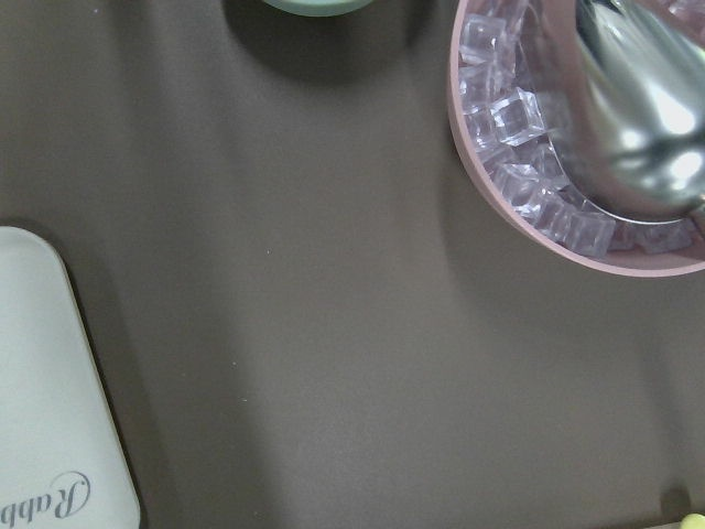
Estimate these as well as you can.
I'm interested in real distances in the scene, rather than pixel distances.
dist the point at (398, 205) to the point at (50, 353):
24.3 centimeters
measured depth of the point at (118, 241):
32.5 centimeters
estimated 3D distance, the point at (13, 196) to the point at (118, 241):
7.0 centimeters
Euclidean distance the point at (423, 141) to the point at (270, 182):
10.4 centimeters
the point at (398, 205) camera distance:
33.6 centimeters
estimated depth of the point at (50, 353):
32.4 centimeters
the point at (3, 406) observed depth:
32.3 centimeters
